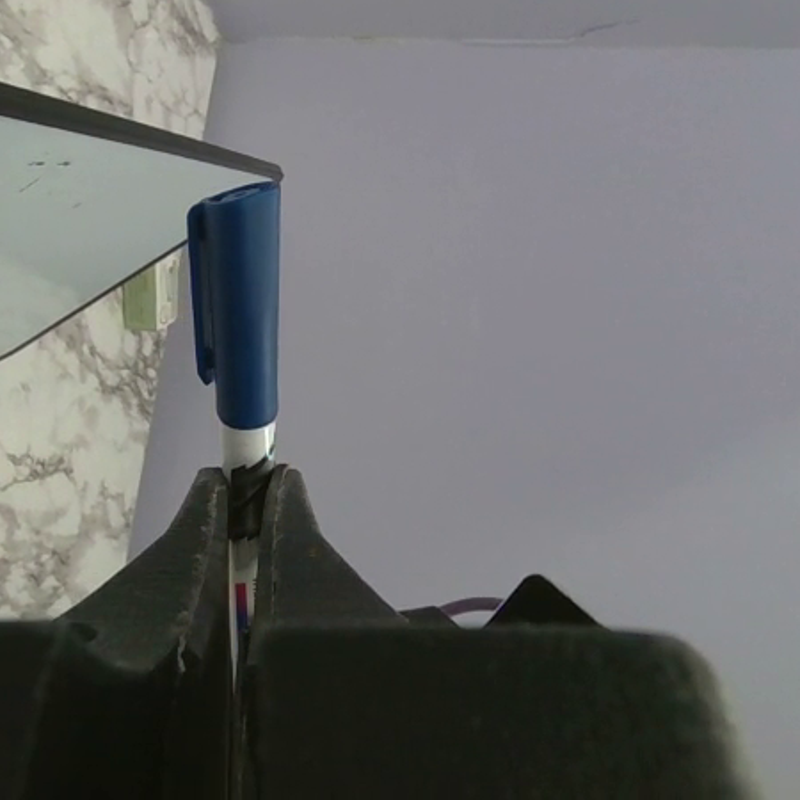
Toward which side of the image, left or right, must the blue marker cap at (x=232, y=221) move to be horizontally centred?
right
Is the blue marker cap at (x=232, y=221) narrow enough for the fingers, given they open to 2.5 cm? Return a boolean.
true
